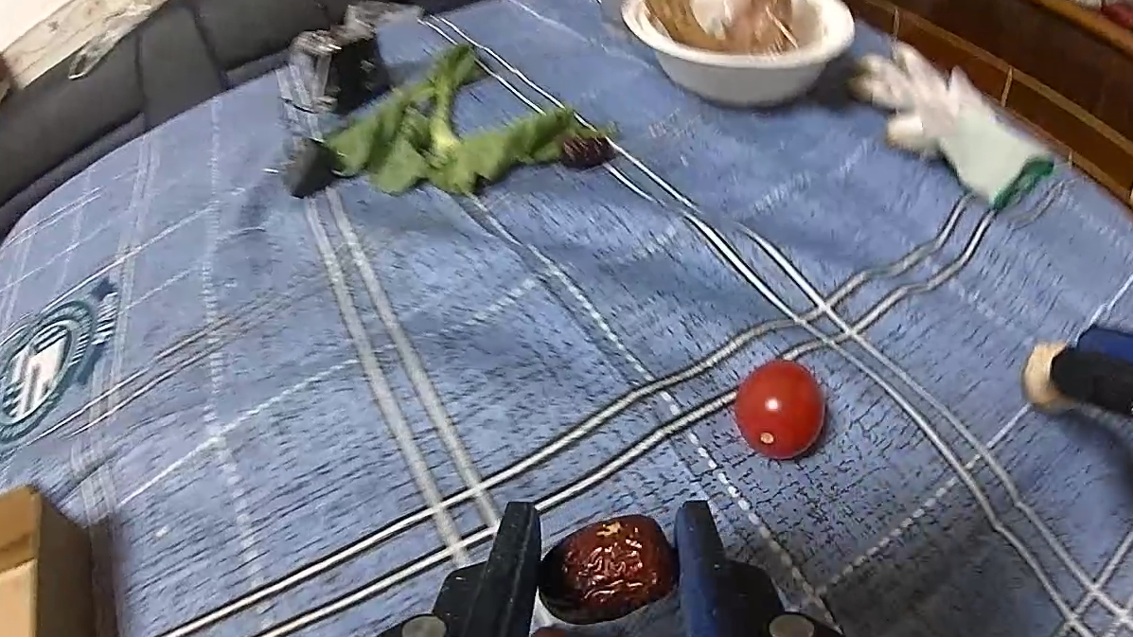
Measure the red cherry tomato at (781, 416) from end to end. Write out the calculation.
True span ≈ 3.1 cm
Opposite edges: (764, 363), (795, 457)
Span in the image = √((795 − 764)² + (457 − 363)²) = 99 px
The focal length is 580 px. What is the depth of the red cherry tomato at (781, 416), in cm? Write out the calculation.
Depth = focal length × true span / span in the image = 580 × 3.1 / 99 = 18.2 cm
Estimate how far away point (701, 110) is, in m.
0.322
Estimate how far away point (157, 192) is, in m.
0.348
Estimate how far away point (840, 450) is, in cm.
18.5
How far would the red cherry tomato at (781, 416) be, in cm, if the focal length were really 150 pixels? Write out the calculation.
Depth = focal length × true span / span in the image = 150 × 3.1 / 99 = 4.7 cm
